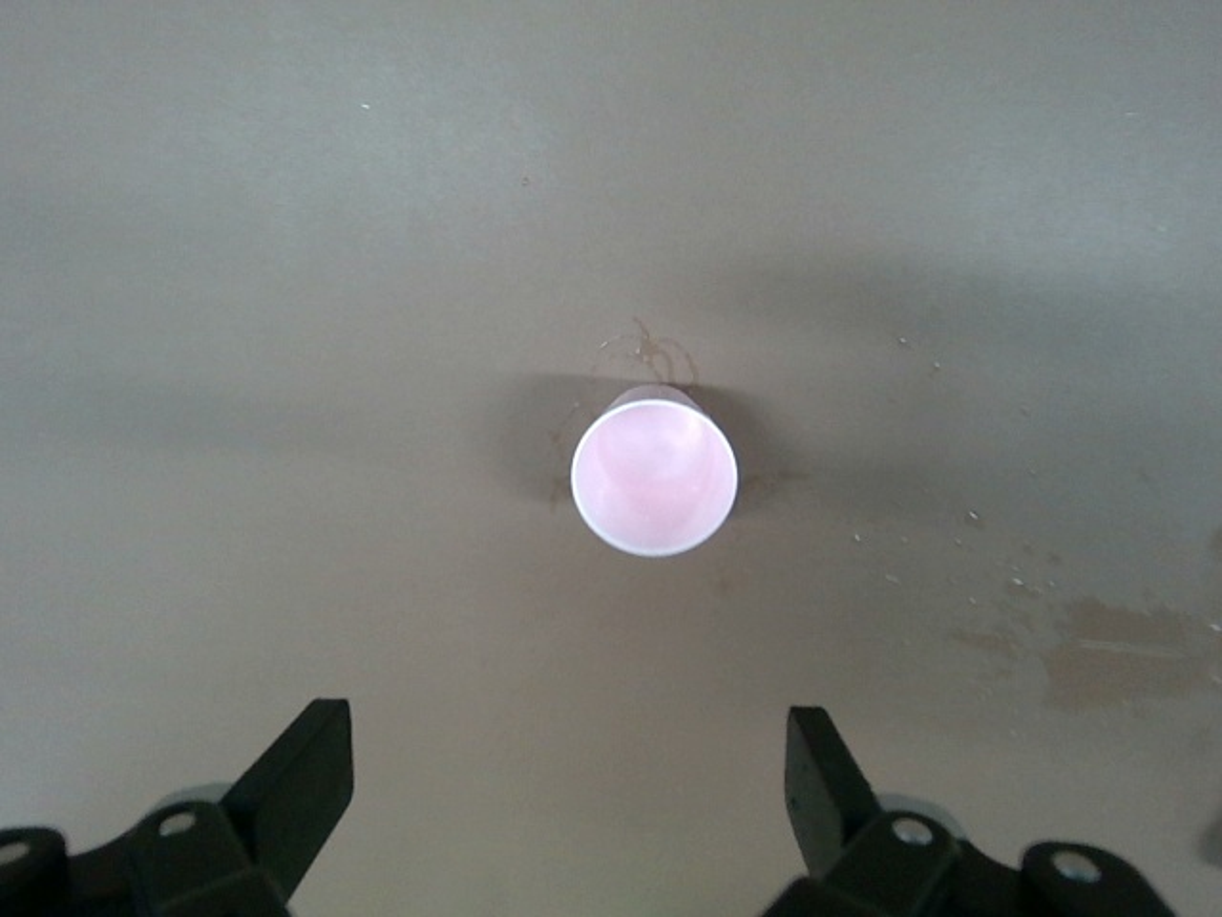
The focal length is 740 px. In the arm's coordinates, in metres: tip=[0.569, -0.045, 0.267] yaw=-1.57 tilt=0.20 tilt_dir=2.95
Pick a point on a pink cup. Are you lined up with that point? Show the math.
Pink cup: pixel (655, 472)
Spot straight below the gripper: (616, 441)
Gap right in the image ≈ 0.022 m
Gap up in the image ≈ -0.019 m
Image right, in the arm's axes = (cos(yaw), sin(yaw)) = (cos(-1.57), sin(-1.57)) = (0.001, -1.000)
Image up, in the arm's axes = (-sin(yaw), cos(yaw)) = (1.000, 0.001)
Move = gap right × image right + gap up × image up = 0.022 × (0.001, -1.000) + (-0.019) × (1.000, 0.001) = (-0.019, -0.022) m
New position = tip + move = (0.569, -0.045) + (-0.019, -0.022) = (0.550, -0.067) m
Length of the move = √((-0.019)² + (-0.022)²) = 0.029 m
Lined up (within 0.02 m)? 0.029 ≥ 0.02, so no
